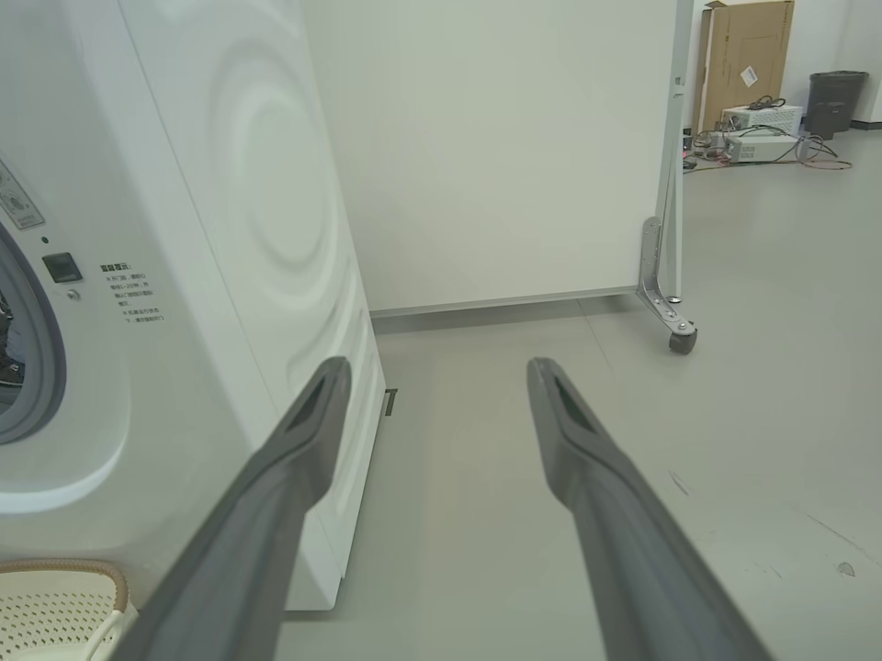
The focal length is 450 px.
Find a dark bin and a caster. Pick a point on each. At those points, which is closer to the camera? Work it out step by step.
Dark bin: pixel (836, 85), depth ≈ 266.8 cm
Caster: pixel (681, 341), depth ≈ 90.7 cm
Comparison: 90.7 < 266.8
Closer: caster
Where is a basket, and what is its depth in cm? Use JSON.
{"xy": [19, 609], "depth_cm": 54.7}
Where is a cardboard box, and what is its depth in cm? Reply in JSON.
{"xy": [741, 28], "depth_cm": 260.8}
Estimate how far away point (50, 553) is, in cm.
51.1
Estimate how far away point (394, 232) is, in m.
1.004
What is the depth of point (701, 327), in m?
0.996
